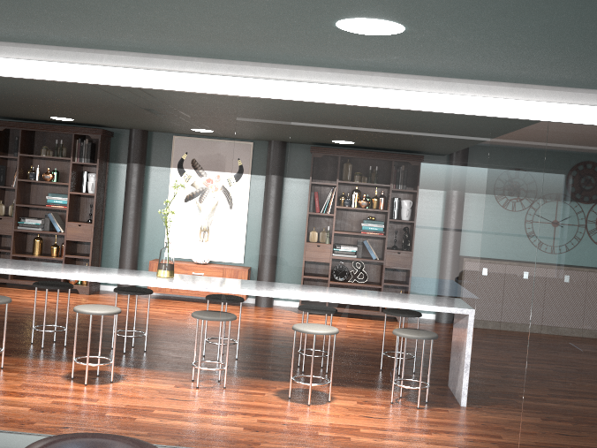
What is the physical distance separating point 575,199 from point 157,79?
84.9 inches

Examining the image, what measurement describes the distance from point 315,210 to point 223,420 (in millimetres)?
1153

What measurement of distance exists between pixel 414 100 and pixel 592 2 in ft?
5.45

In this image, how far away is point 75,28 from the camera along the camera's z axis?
130 inches

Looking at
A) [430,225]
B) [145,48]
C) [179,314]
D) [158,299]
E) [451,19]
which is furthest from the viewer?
[158,299]

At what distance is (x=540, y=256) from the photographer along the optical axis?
12.7 feet

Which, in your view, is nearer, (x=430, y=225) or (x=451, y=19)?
(x=451, y=19)

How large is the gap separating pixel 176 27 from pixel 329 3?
85 centimetres

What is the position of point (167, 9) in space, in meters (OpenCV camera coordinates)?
(-0.47, -0.76, 2.78)

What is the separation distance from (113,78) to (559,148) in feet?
7.35

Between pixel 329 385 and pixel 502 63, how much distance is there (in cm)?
177

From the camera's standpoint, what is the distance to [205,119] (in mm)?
7345

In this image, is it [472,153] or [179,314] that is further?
[179,314]

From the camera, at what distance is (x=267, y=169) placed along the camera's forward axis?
392cm

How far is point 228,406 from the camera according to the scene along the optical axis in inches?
156

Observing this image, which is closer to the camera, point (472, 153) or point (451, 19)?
point (451, 19)

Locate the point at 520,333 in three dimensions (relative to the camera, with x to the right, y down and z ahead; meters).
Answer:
(1.10, 0.54, 3.88)

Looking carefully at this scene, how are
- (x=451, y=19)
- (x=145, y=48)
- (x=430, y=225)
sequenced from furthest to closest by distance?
(x=430, y=225)
(x=145, y=48)
(x=451, y=19)

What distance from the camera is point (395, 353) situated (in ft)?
12.8

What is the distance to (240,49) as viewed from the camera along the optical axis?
3.45 meters

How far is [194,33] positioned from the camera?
318cm

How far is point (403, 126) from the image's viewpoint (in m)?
3.87

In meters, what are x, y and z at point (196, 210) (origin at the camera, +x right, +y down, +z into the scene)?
(-1.27, -0.17, 9.78)
